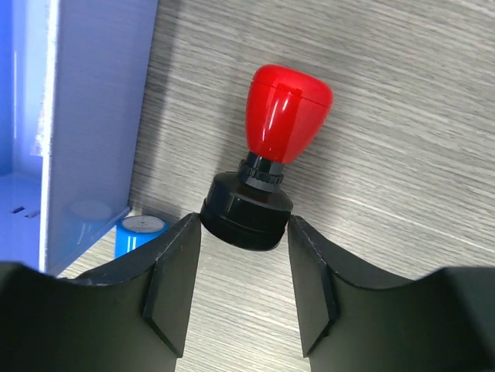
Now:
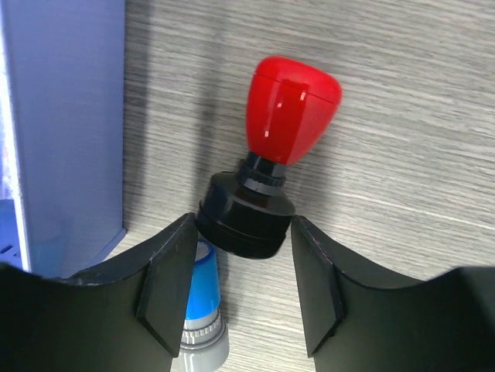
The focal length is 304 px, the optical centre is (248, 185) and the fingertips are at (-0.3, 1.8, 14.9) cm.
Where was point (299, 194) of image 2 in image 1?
[298, 193]
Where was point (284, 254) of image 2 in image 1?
[278, 248]
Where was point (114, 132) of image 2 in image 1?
[132, 113]
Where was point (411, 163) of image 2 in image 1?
[404, 175]
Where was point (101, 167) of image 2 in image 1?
[117, 144]
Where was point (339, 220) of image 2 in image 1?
[332, 221]
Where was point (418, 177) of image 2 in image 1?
[410, 188]
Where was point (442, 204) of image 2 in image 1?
[430, 217]
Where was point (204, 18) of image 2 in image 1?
[229, 19]
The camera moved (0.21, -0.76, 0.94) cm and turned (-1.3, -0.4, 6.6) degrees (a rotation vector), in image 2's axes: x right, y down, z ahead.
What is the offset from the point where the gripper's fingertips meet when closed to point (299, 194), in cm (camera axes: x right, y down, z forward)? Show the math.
In image 1: (298, 193)
Lens distortion: small
Corrected for the turn = (298, 193) rotated by (1.3, 0.4, -6.6) degrees = (300, 180)
Disparity in y = 180 - 194 = -14 px
Pixels from centre = 180 - 185 = -5 px
Depth = (focal length * move down - pixels from centre * move ahead) / disparity = (304 * (-0.76) - (-5) * 0.94) / (-14) = (-231.04 - (-4.7)) / (-14) = -226.34 / (-14) = 16.2 cm
Right of the camera = (x - centre x) * depth / focal length = (299 - 248) * 16.2 / 304 = 2.7 cm
Down from the camera = (y - centre y) * depth / focal length = (194 - 185) * 16.2 / 304 = 0.5 cm
Offset = (right, down, depth) - fingertips = (2.7, 0.5, 16.2) - (-0.3, 1.8, 14.9) = (3.0, -1.3, 1.3) cm
Between the fingers? no
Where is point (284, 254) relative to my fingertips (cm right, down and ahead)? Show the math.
In image 1: (278, 248)
Lens distortion: small
Corrected for the turn = (278, 248) rotated by (1.3, 0.4, -6.6) degrees = (287, 237)
Disparity in y = 237 - 254 = -17 px
Pixels from centre = 237 - 185 = 52 px
Depth = (focal length * move down - pixels from centre * move ahead) / disparity = (304 * (-0.76) - 52 * 0.94) / (-17) = (-231.04 - 48.88) / (-17) = -279.92 / (-17) = 16.5 cm
Right of the camera = (x - centre x) * depth / focal length = (284 - 248) * 16.5 / 304 = 2.0 cm
Down from the camera = (y - centre y) * depth / focal length = (254 - 185) * 16.5 / 304 = 3.7 cm
Offset = (right, down, depth) - fingertips = (2.0, 3.7, 16.5) - (-0.3, 1.8, 14.9) = (2.3, 1.9, 1.6) cm
Between the fingers? no
